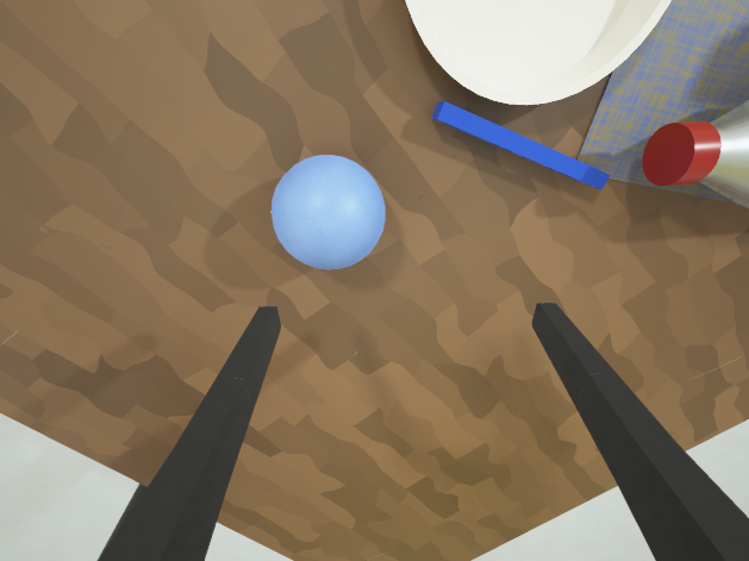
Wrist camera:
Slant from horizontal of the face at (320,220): 10 deg
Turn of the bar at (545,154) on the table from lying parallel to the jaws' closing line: 21 deg
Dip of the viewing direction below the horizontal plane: 63 deg
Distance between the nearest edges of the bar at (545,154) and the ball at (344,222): 4.3 centimeters
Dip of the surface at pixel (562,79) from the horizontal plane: 71 deg
